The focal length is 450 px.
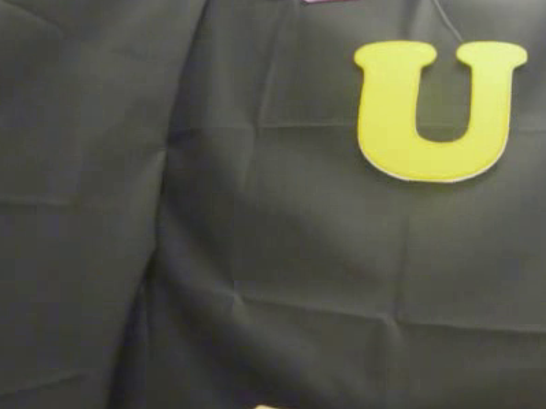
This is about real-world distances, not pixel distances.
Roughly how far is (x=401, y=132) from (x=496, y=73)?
0.25 metres

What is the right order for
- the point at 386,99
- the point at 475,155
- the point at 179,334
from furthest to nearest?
the point at 179,334 > the point at 386,99 > the point at 475,155

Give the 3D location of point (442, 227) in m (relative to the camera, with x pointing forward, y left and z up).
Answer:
(0.804, -0.328, -0.051)

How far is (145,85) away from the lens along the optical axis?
110.9 centimetres

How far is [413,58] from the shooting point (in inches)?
35.06

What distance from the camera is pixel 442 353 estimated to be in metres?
0.76

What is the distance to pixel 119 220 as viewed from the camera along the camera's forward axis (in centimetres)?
104.5

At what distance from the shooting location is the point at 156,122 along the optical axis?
1.15 m

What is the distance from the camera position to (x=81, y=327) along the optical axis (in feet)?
3.05

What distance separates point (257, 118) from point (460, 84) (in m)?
0.48

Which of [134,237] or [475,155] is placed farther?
[134,237]

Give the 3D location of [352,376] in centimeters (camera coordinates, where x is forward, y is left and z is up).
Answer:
(83.9, -14.6, -40.7)

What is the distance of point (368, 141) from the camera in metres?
0.91

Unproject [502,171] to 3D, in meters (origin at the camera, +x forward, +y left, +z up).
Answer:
(0.761, -0.439, 0.079)

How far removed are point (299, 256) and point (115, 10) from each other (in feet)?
2.83

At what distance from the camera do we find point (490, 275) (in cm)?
74.0

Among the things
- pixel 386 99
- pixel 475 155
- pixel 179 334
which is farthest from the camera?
pixel 179 334

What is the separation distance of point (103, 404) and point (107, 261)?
0.39m

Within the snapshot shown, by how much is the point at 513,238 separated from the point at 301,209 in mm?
453

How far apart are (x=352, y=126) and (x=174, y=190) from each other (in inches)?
19.88

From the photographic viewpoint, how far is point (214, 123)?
112.6 centimetres
